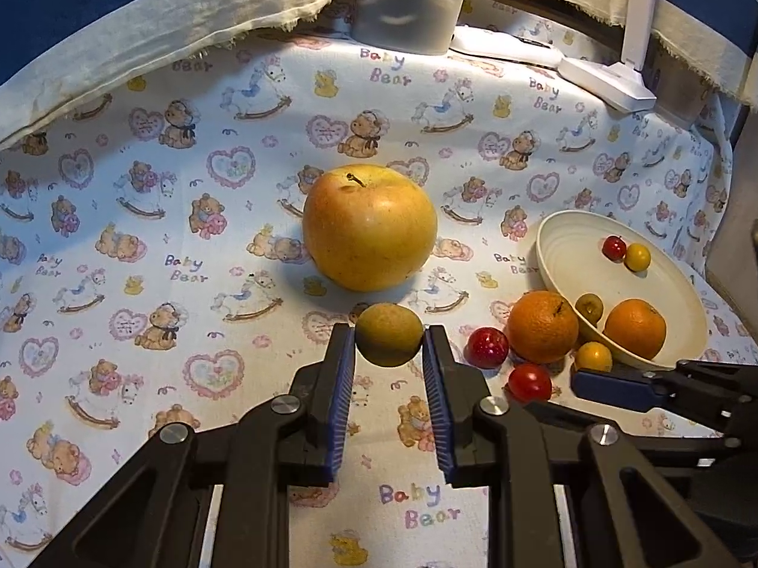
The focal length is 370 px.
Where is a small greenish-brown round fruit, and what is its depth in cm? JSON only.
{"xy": [389, 335], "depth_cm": 12.0}
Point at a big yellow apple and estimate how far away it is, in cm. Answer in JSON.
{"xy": [369, 228], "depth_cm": 20.8}
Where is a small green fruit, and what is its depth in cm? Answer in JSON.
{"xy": [589, 306], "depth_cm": 24.2}
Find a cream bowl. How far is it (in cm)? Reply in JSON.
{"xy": [687, 314], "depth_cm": 26.4}
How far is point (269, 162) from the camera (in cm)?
25.4
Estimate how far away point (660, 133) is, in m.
0.303
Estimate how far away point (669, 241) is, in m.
0.359
